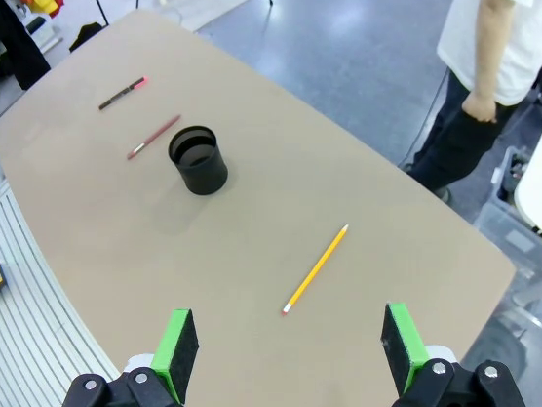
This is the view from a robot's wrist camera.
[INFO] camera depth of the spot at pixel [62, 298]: 0.701 m.
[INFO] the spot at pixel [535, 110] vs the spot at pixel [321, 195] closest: The spot at pixel [321, 195].
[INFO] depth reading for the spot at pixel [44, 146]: 0.724 m.
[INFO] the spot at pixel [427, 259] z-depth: 0.546 m.
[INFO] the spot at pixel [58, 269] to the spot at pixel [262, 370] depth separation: 0.095 m.
